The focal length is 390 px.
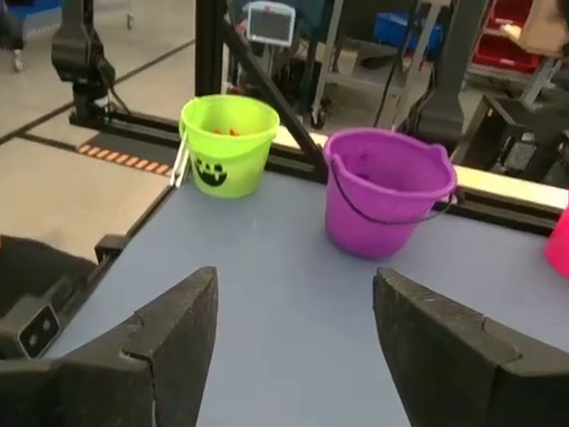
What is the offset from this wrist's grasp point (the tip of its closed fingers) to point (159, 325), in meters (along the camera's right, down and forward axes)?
(-0.026, 0.001, -0.042)

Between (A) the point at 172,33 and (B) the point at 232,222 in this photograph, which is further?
(A) the point at 172,33

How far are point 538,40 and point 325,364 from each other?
2.671m

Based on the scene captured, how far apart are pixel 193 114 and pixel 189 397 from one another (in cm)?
56.3

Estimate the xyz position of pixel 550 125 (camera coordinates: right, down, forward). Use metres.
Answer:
(0.178, -0.059, 0.266)

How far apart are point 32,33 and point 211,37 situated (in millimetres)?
3638

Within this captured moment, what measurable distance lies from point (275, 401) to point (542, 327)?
349mm

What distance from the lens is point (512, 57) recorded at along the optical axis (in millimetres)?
3419

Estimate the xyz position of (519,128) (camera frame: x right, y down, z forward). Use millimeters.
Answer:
(1176, -425, 1984)

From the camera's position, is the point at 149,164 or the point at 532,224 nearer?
the point at 532,224

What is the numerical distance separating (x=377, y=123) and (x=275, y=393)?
2824 mm

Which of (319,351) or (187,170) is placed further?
(187,170)

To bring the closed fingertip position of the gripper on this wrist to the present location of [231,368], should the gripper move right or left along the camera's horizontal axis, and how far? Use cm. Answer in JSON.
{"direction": "left", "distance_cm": 5.7}

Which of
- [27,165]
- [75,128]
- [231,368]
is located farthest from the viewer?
[75,128]

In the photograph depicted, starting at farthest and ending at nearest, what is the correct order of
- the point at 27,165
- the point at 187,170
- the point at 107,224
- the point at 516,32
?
1. the point at 516,32
2. the point at 27,165
3. the point at 107,224
4. the point at 187,170

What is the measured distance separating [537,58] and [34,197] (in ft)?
12.222

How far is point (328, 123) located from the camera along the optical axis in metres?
2.855

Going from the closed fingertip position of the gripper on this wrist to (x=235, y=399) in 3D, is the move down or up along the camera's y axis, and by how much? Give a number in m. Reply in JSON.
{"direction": "down", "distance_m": 0.154}

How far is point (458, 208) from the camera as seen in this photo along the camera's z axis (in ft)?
2.139

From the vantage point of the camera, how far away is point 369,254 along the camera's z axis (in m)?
0.523

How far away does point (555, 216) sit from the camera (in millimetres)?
667

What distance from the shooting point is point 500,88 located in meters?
3.652

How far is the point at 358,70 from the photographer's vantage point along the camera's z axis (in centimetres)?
301.2

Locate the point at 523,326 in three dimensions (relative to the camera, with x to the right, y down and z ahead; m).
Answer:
(0.290, 0.138, 0.481)

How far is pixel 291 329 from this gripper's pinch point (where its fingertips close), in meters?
0.335

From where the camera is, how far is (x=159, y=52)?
11.960ft

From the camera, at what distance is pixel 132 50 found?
3.604m
